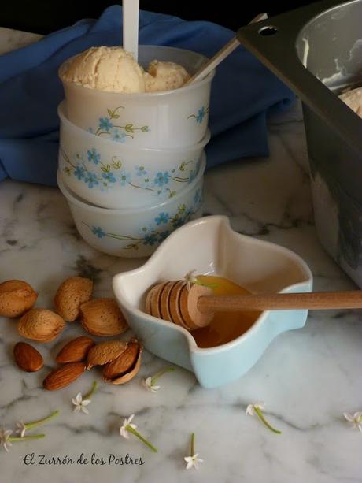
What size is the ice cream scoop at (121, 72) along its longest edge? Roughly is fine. 0.08 metres.
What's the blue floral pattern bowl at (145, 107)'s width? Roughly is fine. 0.09 metres.
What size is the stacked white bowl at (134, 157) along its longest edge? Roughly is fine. 0.14 metres.
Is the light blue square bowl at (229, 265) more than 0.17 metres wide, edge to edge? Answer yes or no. No.
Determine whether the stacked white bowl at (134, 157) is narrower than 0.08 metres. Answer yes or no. No.
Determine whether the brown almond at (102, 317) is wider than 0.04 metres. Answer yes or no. No.
